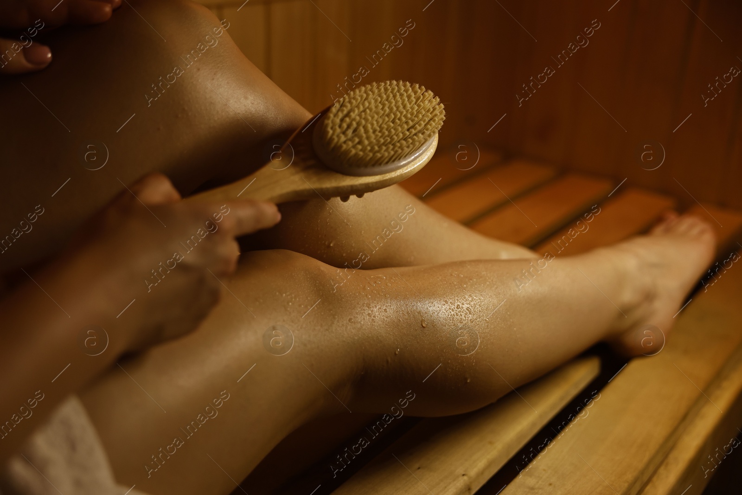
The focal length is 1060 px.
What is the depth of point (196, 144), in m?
0.669
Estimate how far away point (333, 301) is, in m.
0.639
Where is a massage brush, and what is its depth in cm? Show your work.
Position in the image: (349, 148)
Edge pixels: (189, 199), (441, 107)
Span in the image = sqrt((441 - 189)^2 + (199 - 107)^2) = 268 px
True span ≈ 17.0 cm
Depth = focal length * true span / span in the image = 1060 * 17.0 / 268 = 67.2 cm
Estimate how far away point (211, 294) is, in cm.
55.8
